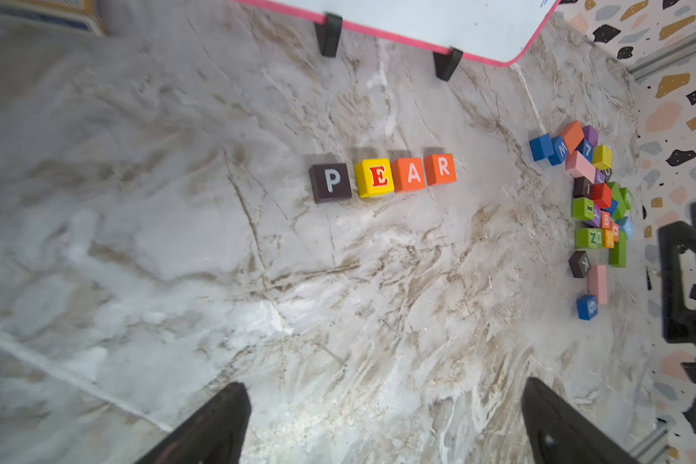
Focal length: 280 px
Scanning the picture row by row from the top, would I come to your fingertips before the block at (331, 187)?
no
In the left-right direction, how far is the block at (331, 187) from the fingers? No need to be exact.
5 centimetres to the left
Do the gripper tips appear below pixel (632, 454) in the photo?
no
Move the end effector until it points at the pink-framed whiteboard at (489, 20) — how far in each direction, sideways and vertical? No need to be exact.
11 centimetres to the right, then 15 centimetres up
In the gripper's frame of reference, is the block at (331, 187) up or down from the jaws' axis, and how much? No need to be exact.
2 centimetres up
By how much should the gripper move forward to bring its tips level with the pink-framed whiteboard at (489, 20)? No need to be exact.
29 centimetres
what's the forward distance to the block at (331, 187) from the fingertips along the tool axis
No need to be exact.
16 centimetres
